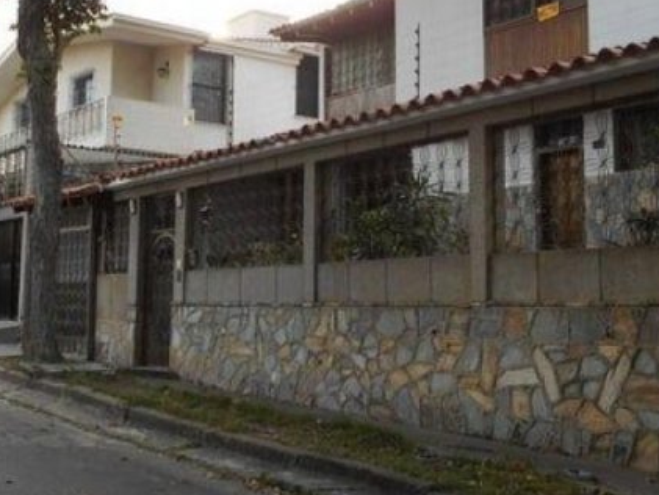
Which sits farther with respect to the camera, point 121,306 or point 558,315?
point 121,306

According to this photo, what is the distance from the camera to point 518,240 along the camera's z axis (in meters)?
9.15

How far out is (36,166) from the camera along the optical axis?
1444cm

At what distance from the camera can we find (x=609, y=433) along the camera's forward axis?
8.11m

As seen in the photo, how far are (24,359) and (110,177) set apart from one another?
312 cm

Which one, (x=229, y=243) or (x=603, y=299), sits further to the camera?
(x=229, y=243)

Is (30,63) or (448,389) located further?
(30,63)

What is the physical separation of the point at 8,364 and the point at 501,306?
27.3 feet

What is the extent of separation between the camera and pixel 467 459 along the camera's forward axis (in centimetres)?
822

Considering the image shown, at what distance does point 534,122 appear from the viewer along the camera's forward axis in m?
8.98

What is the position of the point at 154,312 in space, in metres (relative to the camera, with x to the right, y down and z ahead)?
(-2.68, 0.99, 14.74)

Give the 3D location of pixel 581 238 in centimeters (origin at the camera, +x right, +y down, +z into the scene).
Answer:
(215, -8, 864)

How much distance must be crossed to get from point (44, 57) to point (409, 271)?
7052mm

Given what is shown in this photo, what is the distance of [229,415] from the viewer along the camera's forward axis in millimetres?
10248

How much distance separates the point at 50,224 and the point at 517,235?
800 centimetres

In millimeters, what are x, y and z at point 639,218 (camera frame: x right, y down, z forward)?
(2496, -245, 8179)

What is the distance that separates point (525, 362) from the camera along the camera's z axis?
8.81 meters

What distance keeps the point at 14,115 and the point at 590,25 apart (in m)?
20.3

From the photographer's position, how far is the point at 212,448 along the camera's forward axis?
9.32 meters

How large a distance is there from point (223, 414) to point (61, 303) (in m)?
7.55

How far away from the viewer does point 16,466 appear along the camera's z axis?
7956 mm

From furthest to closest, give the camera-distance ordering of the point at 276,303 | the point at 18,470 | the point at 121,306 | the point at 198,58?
1. the point at 198,58
2. the point at 121,306
3. the point at 276,303
4. the point at 18,470

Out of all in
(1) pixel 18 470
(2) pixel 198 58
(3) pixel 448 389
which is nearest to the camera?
(1) pixel 18 470
